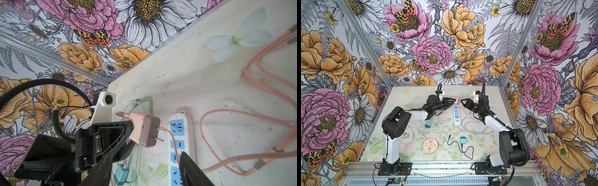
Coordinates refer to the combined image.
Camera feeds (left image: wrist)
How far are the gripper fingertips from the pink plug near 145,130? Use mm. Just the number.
53
